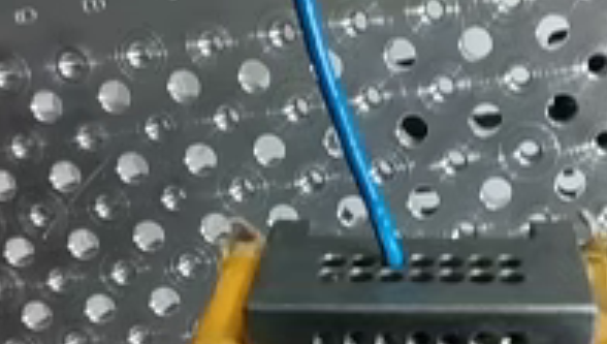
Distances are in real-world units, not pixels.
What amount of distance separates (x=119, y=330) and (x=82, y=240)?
2.9 cm

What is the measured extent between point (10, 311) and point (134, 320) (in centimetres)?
3.8

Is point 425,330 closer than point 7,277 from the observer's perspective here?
Yes

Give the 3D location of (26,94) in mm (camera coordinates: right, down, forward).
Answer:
(-77, -21, 276)

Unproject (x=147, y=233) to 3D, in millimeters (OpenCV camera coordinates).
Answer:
(-45, 18, 277)

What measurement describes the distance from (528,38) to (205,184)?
0.098 meters

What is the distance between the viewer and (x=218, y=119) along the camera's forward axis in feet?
0.872

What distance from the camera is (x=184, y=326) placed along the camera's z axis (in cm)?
28.0

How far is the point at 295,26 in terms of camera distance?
0.255 metres

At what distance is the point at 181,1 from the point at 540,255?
0.166m

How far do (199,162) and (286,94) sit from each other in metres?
0.032

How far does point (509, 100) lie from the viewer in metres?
0.248

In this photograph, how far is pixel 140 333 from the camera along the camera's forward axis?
286mm

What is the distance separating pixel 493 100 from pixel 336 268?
0.465 ft

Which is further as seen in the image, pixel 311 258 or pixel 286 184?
pixel 286 184

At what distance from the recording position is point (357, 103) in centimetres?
25.6

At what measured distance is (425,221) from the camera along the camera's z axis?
0.263 metres

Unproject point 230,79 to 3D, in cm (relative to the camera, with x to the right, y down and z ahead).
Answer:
(-2.0, -2.5, 26.2)

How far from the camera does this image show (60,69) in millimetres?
272

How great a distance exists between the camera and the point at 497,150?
25.3 cm

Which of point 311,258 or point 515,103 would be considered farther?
point 515,103
